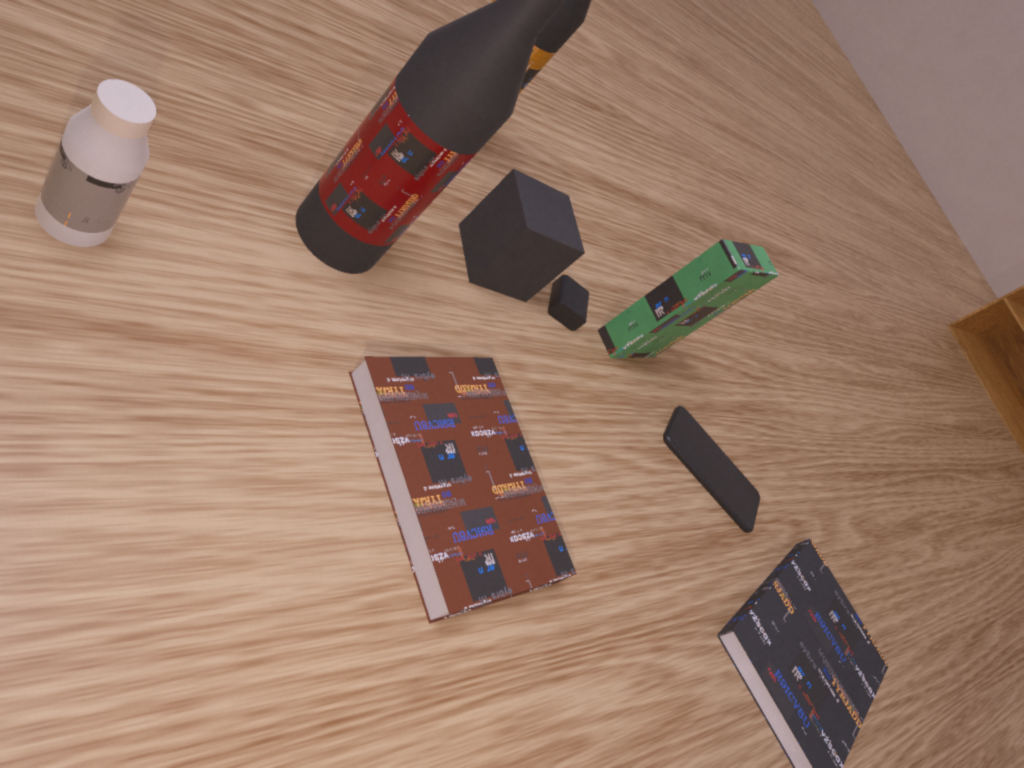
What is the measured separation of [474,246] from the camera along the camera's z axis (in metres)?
0.722

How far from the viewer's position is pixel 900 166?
2.628 m

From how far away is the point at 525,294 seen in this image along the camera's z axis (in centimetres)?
74.9

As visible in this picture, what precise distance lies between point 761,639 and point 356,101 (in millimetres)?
645

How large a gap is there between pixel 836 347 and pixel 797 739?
2.597 ft

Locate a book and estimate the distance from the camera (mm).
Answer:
(806, 659), 746 mm

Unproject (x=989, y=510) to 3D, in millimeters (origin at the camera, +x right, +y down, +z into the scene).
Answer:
(891, 236, 1416)

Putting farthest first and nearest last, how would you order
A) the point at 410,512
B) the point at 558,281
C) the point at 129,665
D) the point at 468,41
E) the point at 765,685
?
the point at 558,281, the point at 765,685, the point at 410,512, the point at 468,41, the point at 129,665

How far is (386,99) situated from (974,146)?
9.393 feet

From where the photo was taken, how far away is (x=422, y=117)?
50.6 centimetres

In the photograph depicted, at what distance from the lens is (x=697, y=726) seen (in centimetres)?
62.9

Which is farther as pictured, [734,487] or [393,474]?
[734,487]

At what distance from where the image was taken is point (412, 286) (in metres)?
0.663

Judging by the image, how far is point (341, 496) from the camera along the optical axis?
0.512 metres

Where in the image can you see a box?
(520,237)

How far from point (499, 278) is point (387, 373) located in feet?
0.659

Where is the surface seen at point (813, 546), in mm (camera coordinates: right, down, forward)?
(344, 186, 866)

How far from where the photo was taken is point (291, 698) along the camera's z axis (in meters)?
0.427

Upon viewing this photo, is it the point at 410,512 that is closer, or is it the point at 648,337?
the point at 410,512
